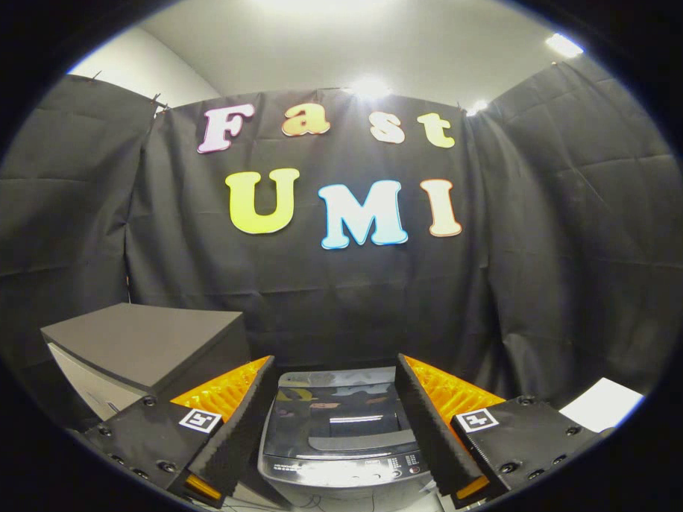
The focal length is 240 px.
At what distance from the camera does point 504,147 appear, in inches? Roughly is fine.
35 inches
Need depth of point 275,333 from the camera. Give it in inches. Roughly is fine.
37 inches
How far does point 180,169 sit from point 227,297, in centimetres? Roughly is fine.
69 centimetres
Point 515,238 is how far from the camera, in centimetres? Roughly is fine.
84 centimetres
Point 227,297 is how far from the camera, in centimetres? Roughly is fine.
90 centimetres
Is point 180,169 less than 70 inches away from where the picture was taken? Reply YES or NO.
YES
